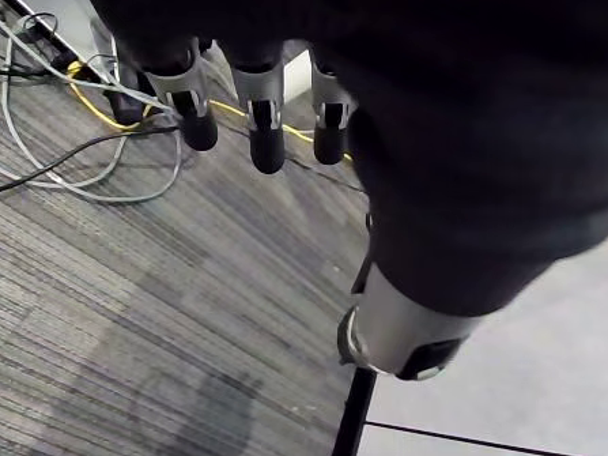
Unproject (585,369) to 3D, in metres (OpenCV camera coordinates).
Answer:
(0.391, 0.197, 0.564)

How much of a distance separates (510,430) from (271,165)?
1.983 feet

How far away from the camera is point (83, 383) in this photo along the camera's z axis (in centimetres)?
52.8

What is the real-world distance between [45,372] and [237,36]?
567 mm

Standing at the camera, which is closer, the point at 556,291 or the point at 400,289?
the point at 400,289

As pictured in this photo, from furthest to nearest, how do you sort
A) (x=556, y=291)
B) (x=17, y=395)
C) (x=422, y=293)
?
(x=556, y=291), (x=17, y=395), (x=422, y=293)

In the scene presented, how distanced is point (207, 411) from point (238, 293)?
0.603 feet

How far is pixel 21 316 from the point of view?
50.3 cm

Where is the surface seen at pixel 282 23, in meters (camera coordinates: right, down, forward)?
(-0.003, -0.031, 0.062)

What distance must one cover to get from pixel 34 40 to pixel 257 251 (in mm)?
454

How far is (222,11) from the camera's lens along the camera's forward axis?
0.065 metres

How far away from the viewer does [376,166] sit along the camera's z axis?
0.063 meters

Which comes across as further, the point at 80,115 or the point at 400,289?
the point at 80,115

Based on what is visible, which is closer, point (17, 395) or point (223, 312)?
point (17, 395)

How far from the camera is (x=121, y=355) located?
1.850 feet

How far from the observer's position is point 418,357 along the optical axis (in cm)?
8.2

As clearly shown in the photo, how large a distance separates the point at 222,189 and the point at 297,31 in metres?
0.688

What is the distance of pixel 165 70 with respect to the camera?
0.118m

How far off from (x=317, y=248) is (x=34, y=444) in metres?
0.533

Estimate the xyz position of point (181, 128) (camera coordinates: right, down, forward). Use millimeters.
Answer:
(-49, -39, 164)

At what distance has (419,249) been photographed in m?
0.062

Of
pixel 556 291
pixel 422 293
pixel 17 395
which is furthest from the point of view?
pixel 556 291

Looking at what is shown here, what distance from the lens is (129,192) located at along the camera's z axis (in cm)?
62.2
